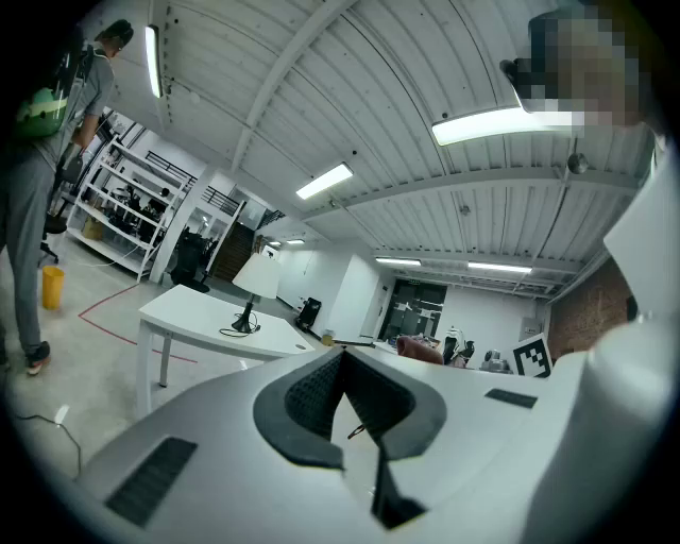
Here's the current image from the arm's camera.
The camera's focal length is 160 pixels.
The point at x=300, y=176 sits two hundred sixty-eight centimetres from the camera.
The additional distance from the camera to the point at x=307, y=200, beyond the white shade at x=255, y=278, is two hundred seventy-four centimetres.
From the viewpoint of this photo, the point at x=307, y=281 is four hundred eighty-nine centimetres away.
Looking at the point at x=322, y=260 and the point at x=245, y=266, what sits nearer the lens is the point at x=245, y=266.
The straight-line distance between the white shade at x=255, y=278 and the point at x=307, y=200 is three hundred twenty centimetres.
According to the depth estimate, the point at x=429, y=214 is two hundred forty centimetres from the camera.
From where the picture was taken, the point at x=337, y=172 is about one hundred seventy-seven centimetres away.
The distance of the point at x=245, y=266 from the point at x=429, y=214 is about two hundred seventy-four centimetres.
